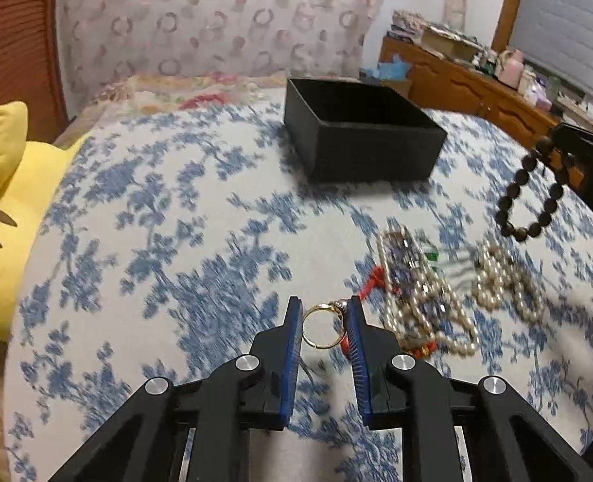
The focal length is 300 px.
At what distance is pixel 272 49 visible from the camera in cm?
178.6

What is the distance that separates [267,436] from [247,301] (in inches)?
3.02

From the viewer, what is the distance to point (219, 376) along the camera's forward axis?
74 mm

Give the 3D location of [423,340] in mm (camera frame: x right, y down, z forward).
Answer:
(69, 57, 150)

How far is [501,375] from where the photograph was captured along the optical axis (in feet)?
0.46

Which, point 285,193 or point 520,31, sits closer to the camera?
point 285,193

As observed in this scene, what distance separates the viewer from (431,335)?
15.2 centimetres

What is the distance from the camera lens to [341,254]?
20.0 centimetres

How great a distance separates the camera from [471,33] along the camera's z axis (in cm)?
149.1

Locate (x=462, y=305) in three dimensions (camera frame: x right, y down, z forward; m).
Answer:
(0.111, 0.045, 0.176)

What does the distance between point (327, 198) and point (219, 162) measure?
106 millimetres

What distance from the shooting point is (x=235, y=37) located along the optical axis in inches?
64.78

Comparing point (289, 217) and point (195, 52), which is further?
point (195, 52)

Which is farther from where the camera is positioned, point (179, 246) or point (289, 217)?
point (289, 217)

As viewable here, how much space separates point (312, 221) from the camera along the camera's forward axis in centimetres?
22.0

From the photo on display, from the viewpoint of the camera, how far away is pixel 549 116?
0.97 meters

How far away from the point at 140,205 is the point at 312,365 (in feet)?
0.57

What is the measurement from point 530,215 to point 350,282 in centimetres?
24.9

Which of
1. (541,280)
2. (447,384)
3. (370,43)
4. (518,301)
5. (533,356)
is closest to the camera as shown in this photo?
(447,384)

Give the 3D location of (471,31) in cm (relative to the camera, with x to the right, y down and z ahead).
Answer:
(122.0, -151.4, 148.3)

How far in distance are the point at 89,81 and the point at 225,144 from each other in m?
2.07

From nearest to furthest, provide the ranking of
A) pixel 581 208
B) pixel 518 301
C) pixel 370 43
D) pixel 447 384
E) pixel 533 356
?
1. pixel 447 384
2. pixel 533 356
3. pixel 518 301
4. pixel 581 208
5. pixel 370 43
